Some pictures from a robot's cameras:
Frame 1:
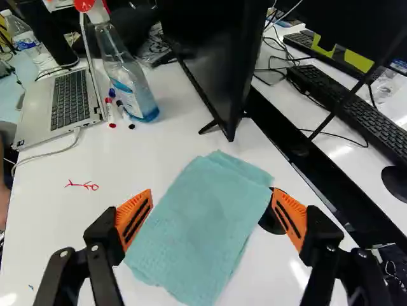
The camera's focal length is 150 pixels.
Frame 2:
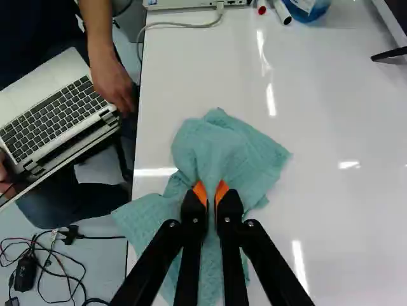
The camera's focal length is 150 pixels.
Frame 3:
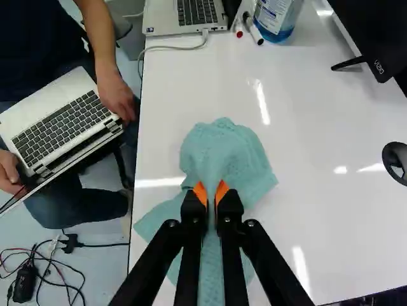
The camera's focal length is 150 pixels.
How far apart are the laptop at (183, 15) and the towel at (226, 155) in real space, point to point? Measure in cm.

Approximately 46.4 centimeters

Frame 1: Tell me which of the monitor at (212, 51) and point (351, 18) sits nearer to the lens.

The monitor at (212, 51)

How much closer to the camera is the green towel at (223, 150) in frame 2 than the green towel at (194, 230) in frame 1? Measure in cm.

9.9 centimeters

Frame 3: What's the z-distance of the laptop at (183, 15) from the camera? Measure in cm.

Approximately 40.6 centimeters

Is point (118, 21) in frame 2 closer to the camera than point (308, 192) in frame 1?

No

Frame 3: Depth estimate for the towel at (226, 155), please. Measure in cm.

Approximately 16.6 centimeters

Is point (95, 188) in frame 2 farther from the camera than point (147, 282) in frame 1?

Yes

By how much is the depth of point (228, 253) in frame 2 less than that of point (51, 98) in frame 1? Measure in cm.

36.1 centimeters

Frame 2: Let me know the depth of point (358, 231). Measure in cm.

Approximately 20.4 centimeters

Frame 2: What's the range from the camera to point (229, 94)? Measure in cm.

Approximately 26.4 centimeters

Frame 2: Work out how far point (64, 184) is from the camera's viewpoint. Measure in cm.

Approximately 43.1 centimeters

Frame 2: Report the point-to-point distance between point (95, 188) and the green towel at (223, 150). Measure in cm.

Approximately 64.4 centimeters

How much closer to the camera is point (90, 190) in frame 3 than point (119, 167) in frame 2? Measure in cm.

39.2 centimeters

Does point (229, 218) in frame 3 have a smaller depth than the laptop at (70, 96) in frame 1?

Yes

